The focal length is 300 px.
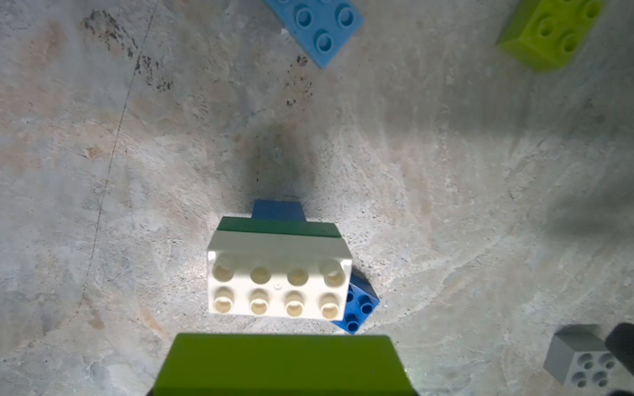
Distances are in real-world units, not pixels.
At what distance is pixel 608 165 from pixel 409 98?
5.74 inches

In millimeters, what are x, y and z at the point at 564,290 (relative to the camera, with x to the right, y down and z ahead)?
(186, 67, 251)

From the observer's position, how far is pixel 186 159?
187mm

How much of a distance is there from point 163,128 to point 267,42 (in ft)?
0.265

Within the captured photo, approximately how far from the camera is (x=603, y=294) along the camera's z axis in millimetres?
256

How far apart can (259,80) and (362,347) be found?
15.3 centimetres

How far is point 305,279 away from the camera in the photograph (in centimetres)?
12.8

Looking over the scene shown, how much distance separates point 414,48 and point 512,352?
0.236m

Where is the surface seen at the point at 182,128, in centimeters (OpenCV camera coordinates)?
(-8.5, -4.1, 18.2)

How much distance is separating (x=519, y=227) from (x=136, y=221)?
0.886ft

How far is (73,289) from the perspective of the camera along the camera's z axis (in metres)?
0.195

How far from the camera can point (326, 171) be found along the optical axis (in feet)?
0.662

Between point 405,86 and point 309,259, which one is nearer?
point 309,259

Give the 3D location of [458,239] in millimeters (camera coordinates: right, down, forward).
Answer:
(99, 29, 228)

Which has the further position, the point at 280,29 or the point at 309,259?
the point at 280,29

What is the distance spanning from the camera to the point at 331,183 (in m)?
0.205

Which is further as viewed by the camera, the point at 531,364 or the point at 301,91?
the point at 531,364

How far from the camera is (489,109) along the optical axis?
0.208 metres

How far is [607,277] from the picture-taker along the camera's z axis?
253 millimetres

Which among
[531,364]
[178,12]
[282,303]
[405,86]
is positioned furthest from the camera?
[531,364]

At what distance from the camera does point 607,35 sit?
20.9cm

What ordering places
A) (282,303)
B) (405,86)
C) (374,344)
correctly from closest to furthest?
1. (374,344)
2. (282,303)
3. (405,86)

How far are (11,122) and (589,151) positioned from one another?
37.3cm
